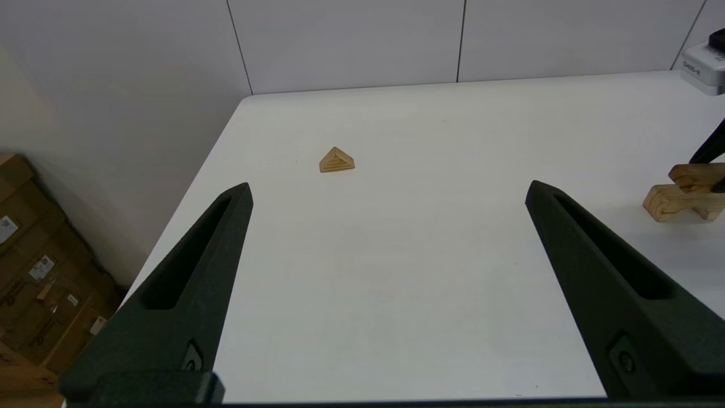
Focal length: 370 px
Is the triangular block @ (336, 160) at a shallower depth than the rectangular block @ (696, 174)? no
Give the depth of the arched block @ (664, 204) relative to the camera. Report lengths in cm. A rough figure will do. 38 centimeters
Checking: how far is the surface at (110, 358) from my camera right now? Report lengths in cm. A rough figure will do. 6 centimeters
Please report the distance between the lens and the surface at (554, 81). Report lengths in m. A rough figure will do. 0.69 meters
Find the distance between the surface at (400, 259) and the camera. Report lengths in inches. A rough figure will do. 15 inches
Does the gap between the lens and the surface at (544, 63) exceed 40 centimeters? yes
